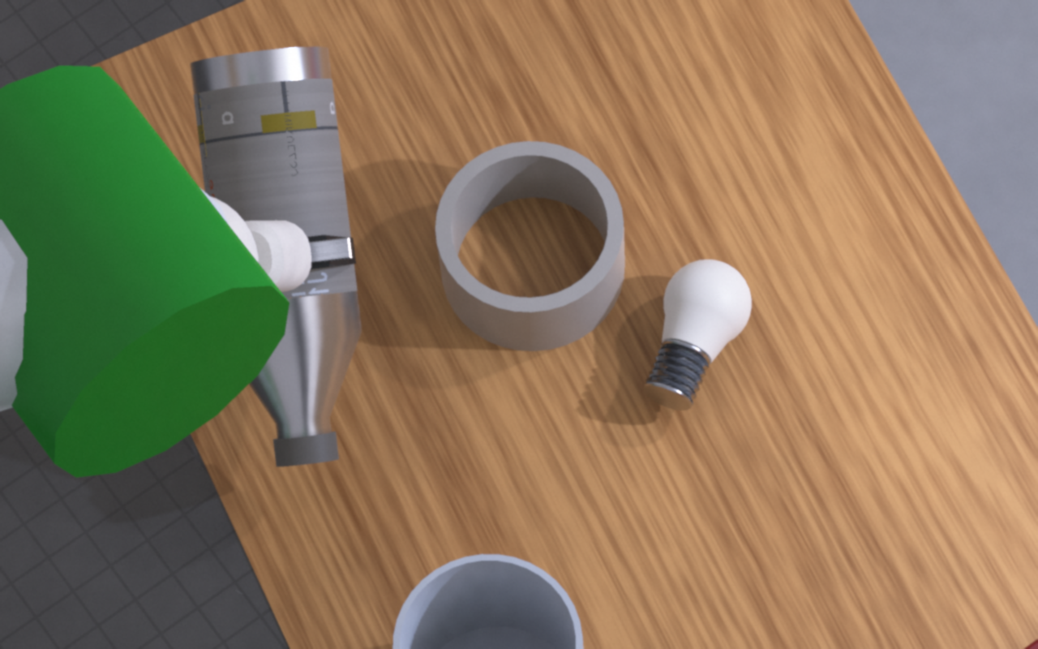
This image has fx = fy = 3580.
[INFO] distance between the bottle at (x=299, y=184) and the bulb at (x=696, y=328): 0.21 m
[INFO] 3D dist the spot at (x=255, y=614) to the spot at (x=268, y=376): 0.12 m
[INFO] the bottle at (x=299, y=184) camera range: 1.66 m
